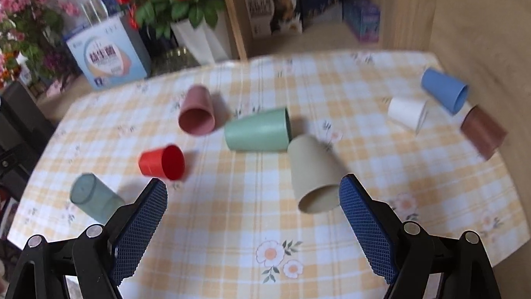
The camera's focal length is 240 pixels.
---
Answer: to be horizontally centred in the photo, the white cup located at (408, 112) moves left.
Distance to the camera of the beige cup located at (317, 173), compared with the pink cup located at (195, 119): closer.
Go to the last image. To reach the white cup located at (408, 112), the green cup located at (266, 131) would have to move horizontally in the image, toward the right.
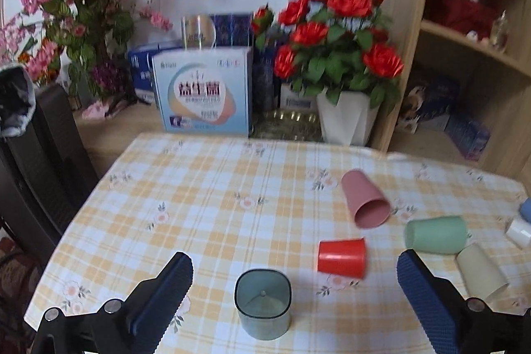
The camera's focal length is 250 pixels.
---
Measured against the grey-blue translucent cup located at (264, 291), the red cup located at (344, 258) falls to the right in the image.
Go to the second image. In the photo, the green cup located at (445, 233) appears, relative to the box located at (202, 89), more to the right.
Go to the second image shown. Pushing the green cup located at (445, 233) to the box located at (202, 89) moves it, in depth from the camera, farther
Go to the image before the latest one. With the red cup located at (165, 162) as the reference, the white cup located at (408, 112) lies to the right in the picture.
